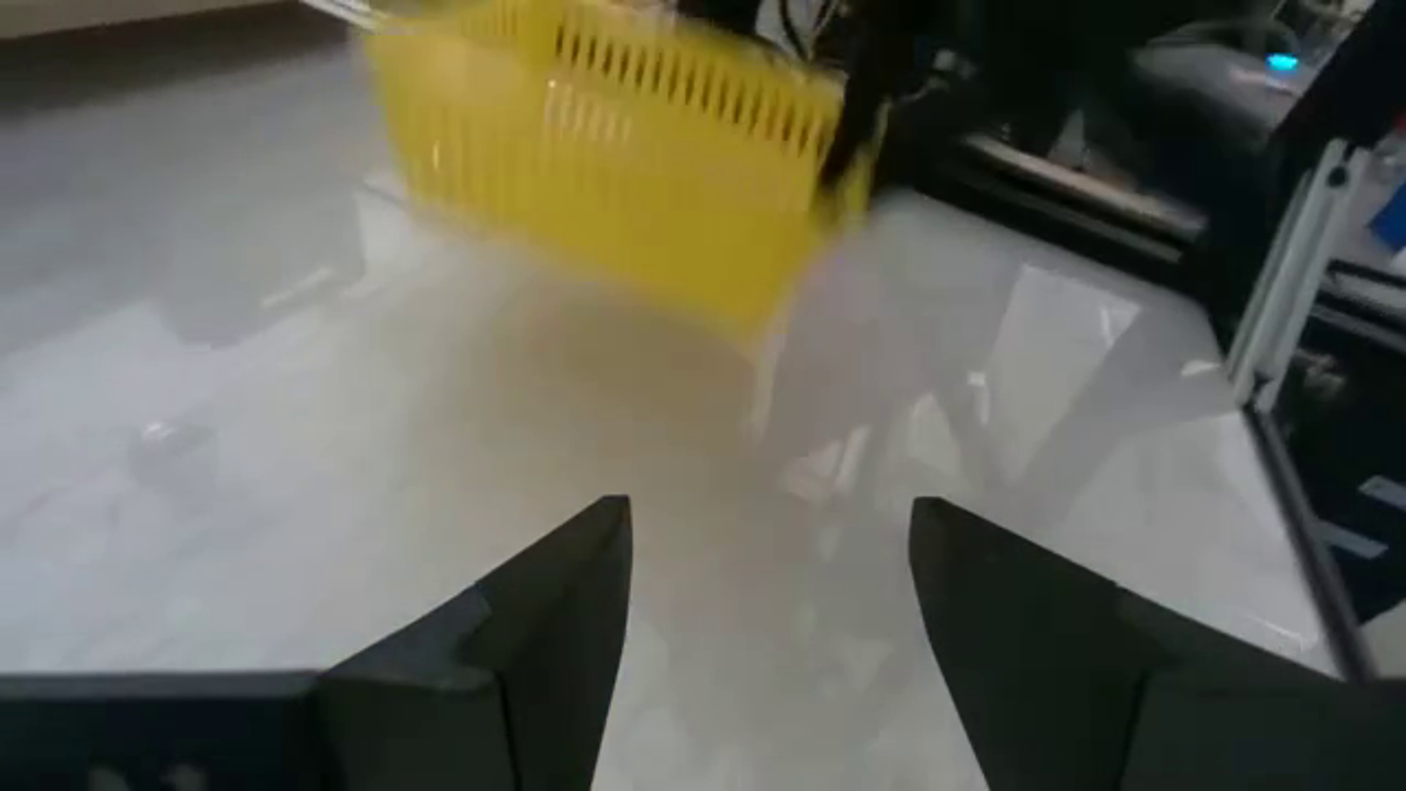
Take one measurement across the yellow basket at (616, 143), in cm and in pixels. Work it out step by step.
Real size: about 15.1 cm
Edge pixels: (368, 35), (836, 226)
Size in the image = sqrt((836 - 368)^2 + (226 - 35)^2) = 505 px
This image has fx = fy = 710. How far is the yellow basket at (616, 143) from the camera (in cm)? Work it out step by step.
Distance = focal length * real size / size in the image = 710 * 15.1 / 505 = 21.2 cm
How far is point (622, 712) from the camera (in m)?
0.183
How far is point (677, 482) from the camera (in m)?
0.246
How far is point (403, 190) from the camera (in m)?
0.337
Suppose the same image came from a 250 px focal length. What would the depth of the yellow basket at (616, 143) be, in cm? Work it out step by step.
Distance = focal length * real size / size in the image = 250 * 15.1 / 505 = 7.5 cm
